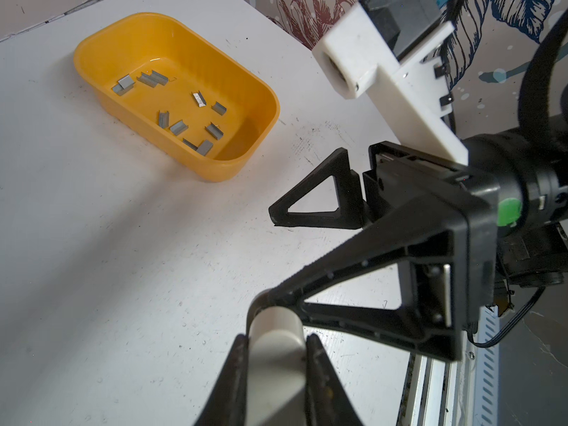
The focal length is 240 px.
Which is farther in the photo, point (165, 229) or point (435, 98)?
point (165, 229)

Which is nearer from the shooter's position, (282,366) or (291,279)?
(282,366)

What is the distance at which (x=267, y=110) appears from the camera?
366 millimetres

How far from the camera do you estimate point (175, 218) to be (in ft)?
1.006

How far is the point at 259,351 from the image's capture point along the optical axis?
81 mm

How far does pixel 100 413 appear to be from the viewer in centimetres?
22.2

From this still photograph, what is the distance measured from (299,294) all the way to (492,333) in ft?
1.514

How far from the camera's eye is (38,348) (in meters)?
0.223

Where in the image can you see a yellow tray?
(271, 100)

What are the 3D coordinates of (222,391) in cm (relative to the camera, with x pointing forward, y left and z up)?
(6.7, 1.7, -4.6)

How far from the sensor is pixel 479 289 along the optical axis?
90mm

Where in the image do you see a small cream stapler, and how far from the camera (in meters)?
[276,354], 0.082 meters

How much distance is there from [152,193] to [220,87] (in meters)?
0.198

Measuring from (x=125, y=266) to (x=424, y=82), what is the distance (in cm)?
31.6

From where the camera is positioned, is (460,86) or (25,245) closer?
(25,245)

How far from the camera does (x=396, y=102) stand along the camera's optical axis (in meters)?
0.119

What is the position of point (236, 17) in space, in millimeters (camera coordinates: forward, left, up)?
(492, 101, 384)

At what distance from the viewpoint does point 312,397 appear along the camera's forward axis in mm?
71

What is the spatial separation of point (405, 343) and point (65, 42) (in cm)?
54.1
